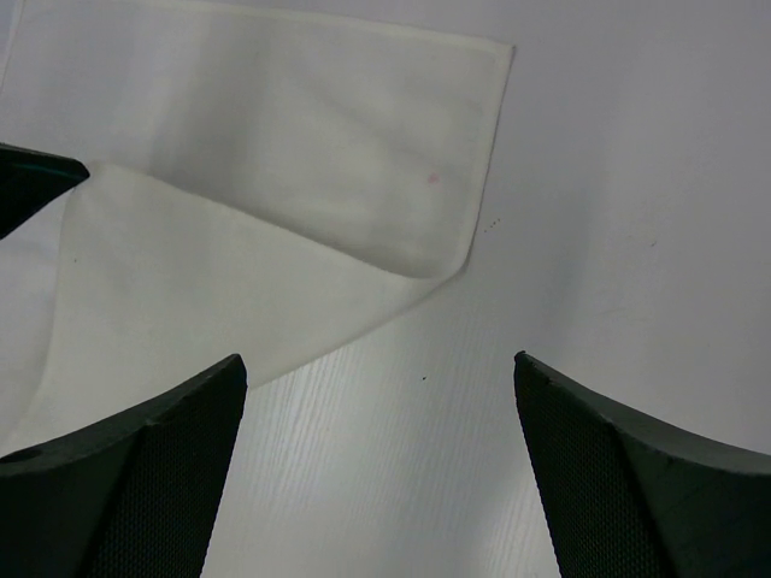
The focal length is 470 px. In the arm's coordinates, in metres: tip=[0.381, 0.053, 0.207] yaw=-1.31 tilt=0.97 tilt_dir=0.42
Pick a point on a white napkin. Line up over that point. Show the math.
White napkin: at (330, 137)
Spot straight below the gripper: (442, 341)
Offset right in the picture ≈ -0.085 m
Offset up in the picture ≈ 0.160 m
Picture right, in the arm's axes = (cos(yaw), sin(yaw)) = (cos(-1.31), sin(-1.31)) = (0.258, -0.966)
Picture up, in the arm's axes = (-sin(yaw), cos(yaw)) = (0.966, 0.258)
Move = offset right × picture right + offset up × picture up = -0.085 × (0.258, -0.966) + 0.160 × (0.966, 0.258) = (0.133, 0.123) m
Goal = tip + move = (0.381, 0.053) + (0.133, 0.123) = (0.514, 0.176) m
Length of the move = √(0.133² + 0.123²) = 0.181 m
Already lined up (within 0.02 m)? 0.181 ≥ 0.02, so no
